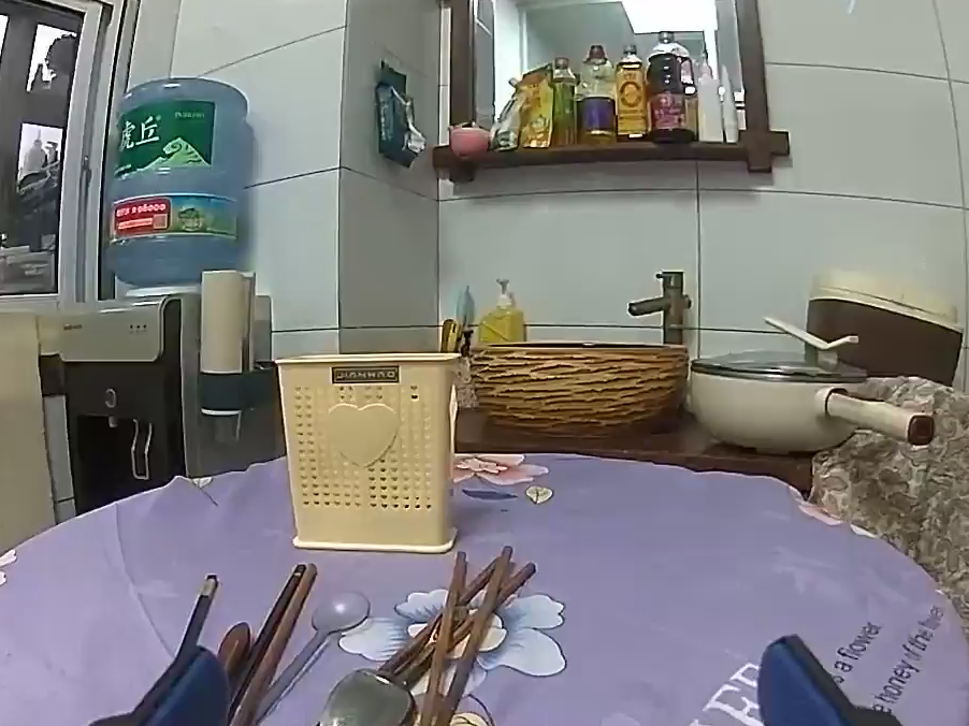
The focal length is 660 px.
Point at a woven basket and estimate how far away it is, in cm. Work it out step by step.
Pixel: (552, 388)
Opposite edges: (579, 344), (579, 432)
Span in the image = 432 - 344 = 88 px
Physical span ≈ 13.7 cm
Depth = focal length × physical span / span in the image = 660 × 13.7 / 88 = 102.8 cm
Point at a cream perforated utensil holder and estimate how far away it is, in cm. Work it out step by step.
Pixel: (367, 422)
Opposite edges: (287, 453), (451, 453)
Span in the image = 451 - 287 = 164 px
Physical span ≈ 13.4 cm
Depth = focal length × physical span / span in the image = 660 × 13.4 / 164 = 53.9 cm
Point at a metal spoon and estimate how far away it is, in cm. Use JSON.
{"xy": [367, 713], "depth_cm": 27.8}
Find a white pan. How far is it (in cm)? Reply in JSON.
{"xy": [762, 403], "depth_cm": 85.4}
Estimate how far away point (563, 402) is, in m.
1.00
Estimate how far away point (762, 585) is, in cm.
40.8
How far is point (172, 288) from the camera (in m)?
1.04
